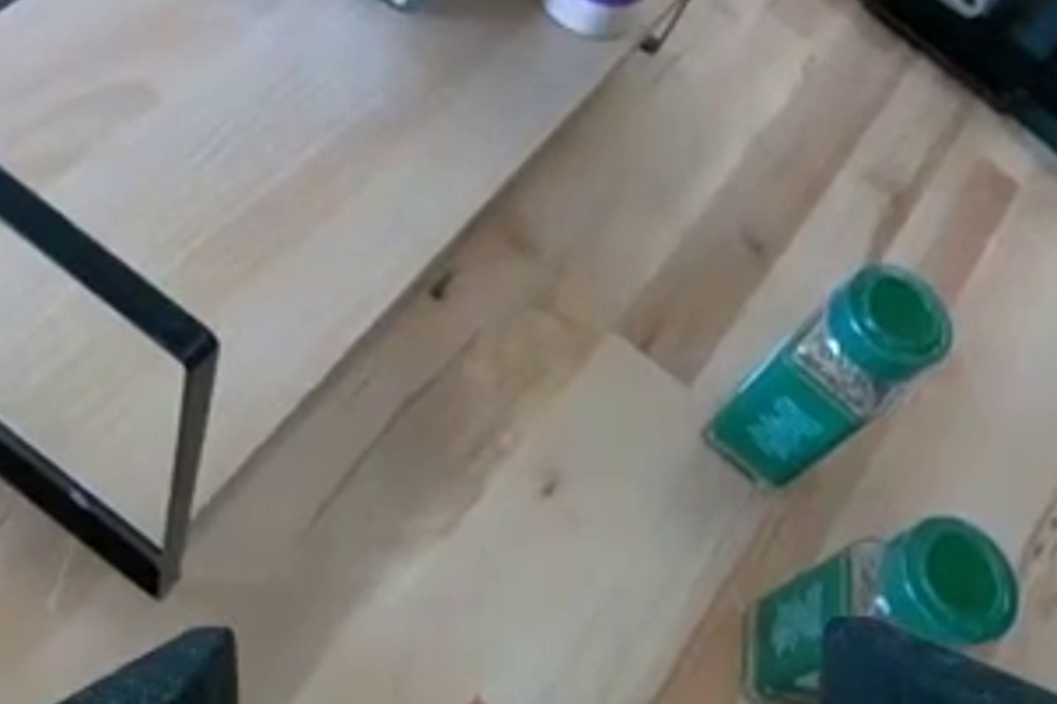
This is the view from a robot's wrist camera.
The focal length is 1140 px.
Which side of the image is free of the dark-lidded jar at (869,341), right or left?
left
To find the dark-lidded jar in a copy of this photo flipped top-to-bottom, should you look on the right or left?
right
